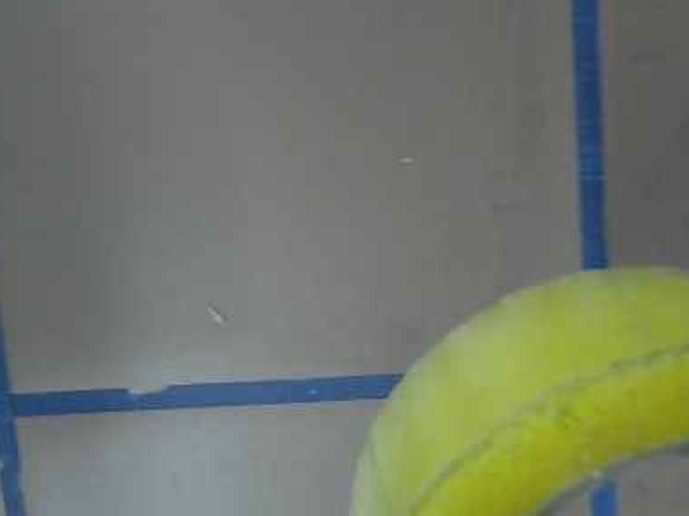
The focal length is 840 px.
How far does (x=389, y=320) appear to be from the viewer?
332 mm

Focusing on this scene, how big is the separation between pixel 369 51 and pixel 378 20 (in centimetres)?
1.2

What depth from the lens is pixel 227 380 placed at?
339 millimetres

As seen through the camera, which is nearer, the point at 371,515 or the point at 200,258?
the point at 371,515

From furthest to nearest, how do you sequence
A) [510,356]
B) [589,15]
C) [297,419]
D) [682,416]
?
[297,419] > [589,15] > [510,356] > [682,416]

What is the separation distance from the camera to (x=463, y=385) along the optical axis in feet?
0.472

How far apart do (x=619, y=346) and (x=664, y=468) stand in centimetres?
23.4

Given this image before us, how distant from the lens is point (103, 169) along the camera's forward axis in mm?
332

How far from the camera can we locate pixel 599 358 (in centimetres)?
12.7

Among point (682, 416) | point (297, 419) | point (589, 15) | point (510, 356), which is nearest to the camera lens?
point (682, 416)

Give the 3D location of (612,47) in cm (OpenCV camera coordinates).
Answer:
(10.0, -7.8, 31.6)

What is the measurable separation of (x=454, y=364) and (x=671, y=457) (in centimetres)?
4.4

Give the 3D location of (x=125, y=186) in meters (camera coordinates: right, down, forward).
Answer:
(-0.087, -0.028, 0.332)

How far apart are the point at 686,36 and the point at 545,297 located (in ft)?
0.637

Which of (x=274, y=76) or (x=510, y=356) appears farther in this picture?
(x=274, y=76)

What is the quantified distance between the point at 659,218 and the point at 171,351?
199 mm

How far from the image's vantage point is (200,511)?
0.346m

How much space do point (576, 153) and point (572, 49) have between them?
39mm

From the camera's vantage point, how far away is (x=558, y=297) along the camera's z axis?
163 mm

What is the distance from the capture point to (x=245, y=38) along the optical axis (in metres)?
0.323

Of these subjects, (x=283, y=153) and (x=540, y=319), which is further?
(x=283, y=153)

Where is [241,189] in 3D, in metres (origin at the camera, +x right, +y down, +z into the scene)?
(-0.040, -0.027, 0.330)

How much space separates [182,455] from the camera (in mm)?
343
